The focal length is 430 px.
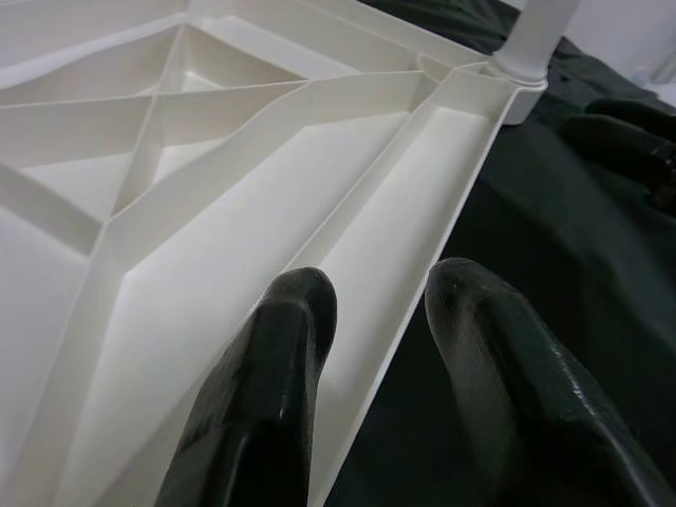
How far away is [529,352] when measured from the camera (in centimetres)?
6.4

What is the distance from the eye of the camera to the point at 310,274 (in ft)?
0.292

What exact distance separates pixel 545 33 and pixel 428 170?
162 mm

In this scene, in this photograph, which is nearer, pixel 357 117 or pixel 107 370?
pixel 107 370

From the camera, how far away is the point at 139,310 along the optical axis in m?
0.147

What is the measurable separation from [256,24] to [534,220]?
25.6cm

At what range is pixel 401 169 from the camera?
23.5 cm

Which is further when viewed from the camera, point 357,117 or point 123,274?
point 357,117

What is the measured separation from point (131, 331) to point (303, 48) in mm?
264

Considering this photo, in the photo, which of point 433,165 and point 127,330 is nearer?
point 127,330

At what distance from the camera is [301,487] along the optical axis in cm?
6.4

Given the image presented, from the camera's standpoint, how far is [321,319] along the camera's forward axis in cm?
8.0

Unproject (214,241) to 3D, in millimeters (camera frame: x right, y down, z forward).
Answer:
(-52, -5, 177)

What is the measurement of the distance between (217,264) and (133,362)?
4.8 cm

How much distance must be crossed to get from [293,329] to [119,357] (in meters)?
0.092

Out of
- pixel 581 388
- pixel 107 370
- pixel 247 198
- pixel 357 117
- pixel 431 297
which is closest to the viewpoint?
pixel 581 388

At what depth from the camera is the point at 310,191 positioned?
205mm

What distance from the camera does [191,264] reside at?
166 mm

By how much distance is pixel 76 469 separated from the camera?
0.113 meters

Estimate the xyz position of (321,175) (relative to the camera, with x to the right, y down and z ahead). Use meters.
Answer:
(-0.010, -0.038, 0.215)

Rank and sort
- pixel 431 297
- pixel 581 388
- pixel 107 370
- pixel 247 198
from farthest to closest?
pixel 247 198 → pixel 107 370 → pixel 431 297 → pixel 581 388

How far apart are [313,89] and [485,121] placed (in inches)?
5.90

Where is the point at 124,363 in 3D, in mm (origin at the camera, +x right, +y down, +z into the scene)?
(-68, 35, 133)
